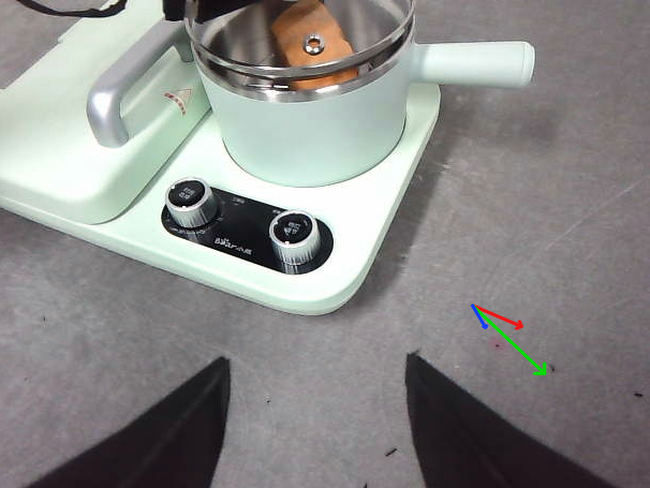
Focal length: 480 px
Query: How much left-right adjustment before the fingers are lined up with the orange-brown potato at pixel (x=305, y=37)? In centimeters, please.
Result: Left by 0.7 centimeters
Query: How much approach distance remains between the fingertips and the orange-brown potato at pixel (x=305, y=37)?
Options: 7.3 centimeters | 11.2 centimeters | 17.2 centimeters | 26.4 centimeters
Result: 26.4 centimeters
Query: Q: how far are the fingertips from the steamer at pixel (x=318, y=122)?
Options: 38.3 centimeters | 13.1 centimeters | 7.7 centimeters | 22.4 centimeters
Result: 22.4 centimeters
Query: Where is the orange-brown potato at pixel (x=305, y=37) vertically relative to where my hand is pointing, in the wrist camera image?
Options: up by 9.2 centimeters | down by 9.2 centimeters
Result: up by 9.2 centimeters
